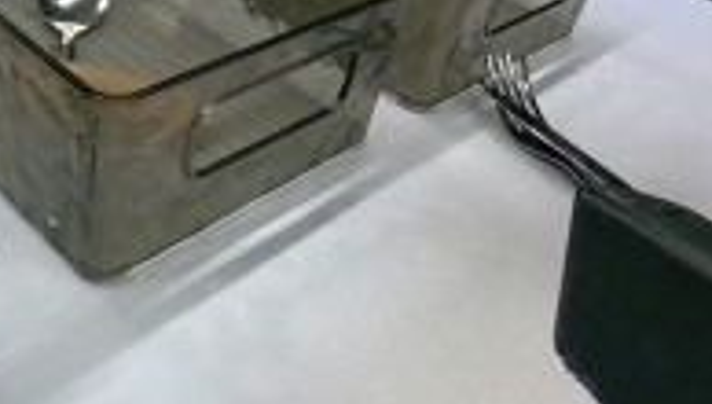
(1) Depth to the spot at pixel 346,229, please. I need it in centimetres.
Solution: 31.0 cm
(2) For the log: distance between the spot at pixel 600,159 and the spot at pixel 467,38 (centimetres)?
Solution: 8.2 cm
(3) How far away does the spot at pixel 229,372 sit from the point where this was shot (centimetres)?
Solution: 24.5 cm
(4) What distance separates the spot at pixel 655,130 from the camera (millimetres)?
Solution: 418 mm
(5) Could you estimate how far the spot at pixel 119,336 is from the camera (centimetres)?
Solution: 24.5 cm
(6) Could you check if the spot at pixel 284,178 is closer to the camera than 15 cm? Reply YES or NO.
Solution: NO
